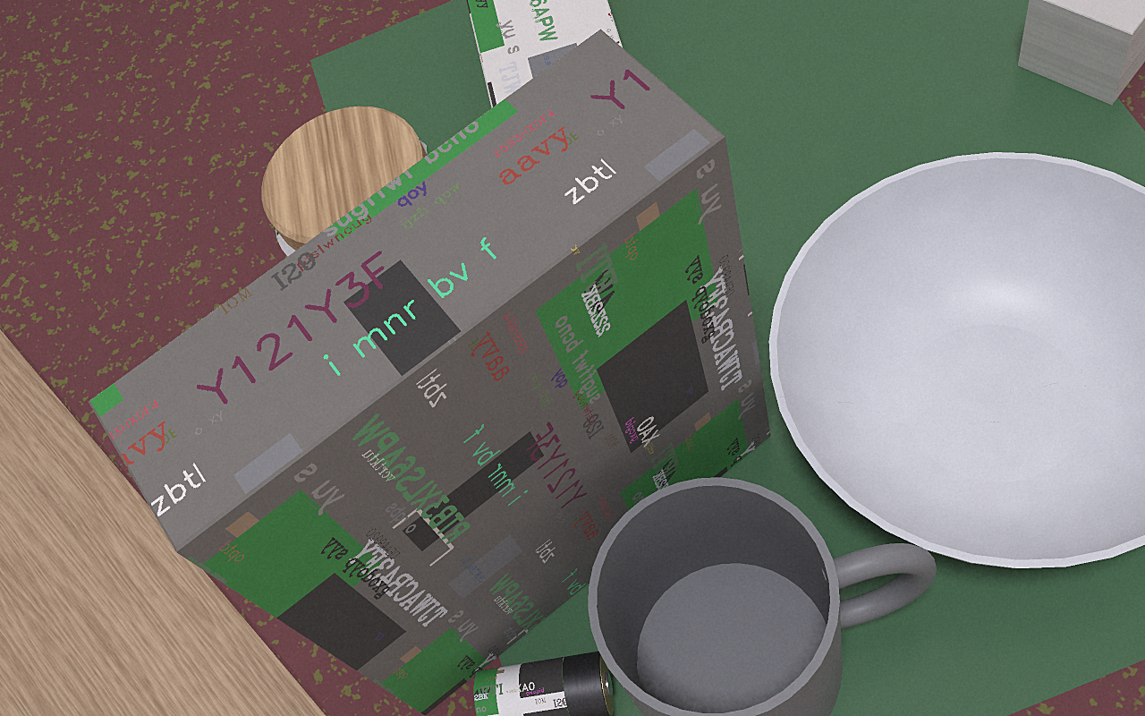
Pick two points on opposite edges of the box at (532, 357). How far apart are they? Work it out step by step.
Actual size ≈ 18.4 cm
Edge pixels: (223, 582), (735, 210)
Size in pixels = √((735 - 223)² + (582 - 210)²) = 633 px
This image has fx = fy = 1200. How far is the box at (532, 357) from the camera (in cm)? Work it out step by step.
Distance = focal length × actual size / size in pixels = 1200 × 18.4 / 633 = 34.9 cm
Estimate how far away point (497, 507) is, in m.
0.399
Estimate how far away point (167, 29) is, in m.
0.709
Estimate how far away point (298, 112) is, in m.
0.656
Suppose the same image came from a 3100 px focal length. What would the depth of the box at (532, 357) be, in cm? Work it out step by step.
Distance = focal length × actual size / size in pixels = 3100 × 18.4 / 633 = 90.1 cm
